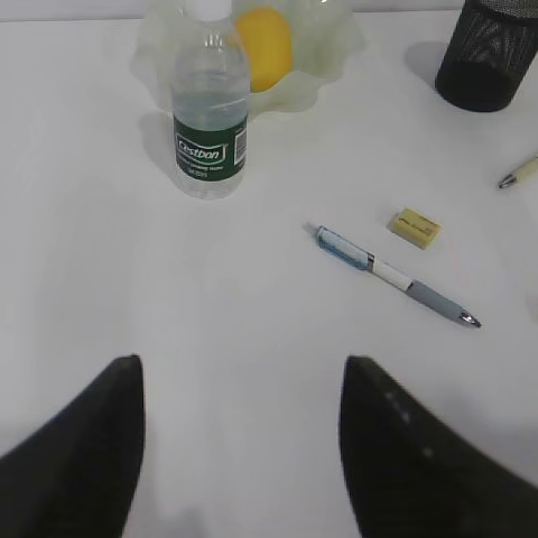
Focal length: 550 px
Looking from the bottom of the picture upward, is the bottle at (210, 77) seen later than the yellow eraser at (419, 230)?
Options: no | yes
yes
Does a band rising from the image's bottom edge touch the yellow eraser at (419, 230) before it touches the bottle at (210, 77)?
Options: yes | no
yes
If the image were rotated 90 degrees counterclockwise, would the bottle at (210, 77) be below or above the grey pen at (330, 240)?
Options: above | below
below
To line the grey pen at (330, 240) up vertically with the bottle at (210, 77) in the picture, must the grey pen at (330, 240) slide to the right?
Options: yes | no
no
